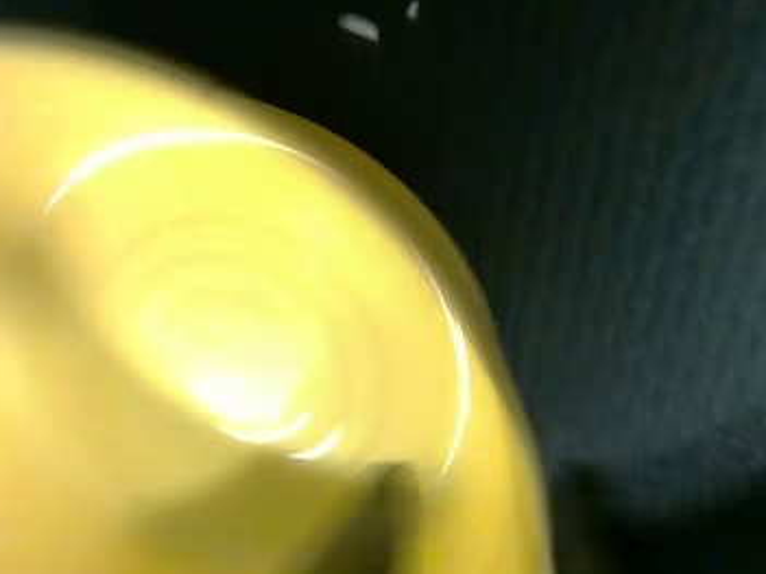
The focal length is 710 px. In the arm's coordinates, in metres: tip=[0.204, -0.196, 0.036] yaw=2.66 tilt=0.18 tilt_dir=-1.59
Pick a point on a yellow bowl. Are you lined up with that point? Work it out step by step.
Yellow bowl: pixel (142, 324)
Where the gripper would land: (503, 361)
Offset right in the picture ≈ -0.066 m
Offset up in the picture ≈ 0.008 m
Picture right, in the arm's axes = (cos(yaw), sin(yaw)) = (cos(2.66), sin(2.66)) = (-0.886, 0.463)
Picture up, in the arm's axes = (-sin(yaw), cos(yaw)) = (-0.463, -0.886)
Move = offset right × picture right + offset up × picture up = -0.066 × (-0.886, 0.463) + 0.008 × (-0.463, -0.886) = (0.055, -0.038) m
New position = tip + move = (0.204, -0.196) + (0.055, -0.038) = (0.259, -0.234) m
Length of the move = √(0.055² + (-0.038)²) = 0.067 m
Lined up (within 0.02 m)? 0.067 ≥ 0.02, so no
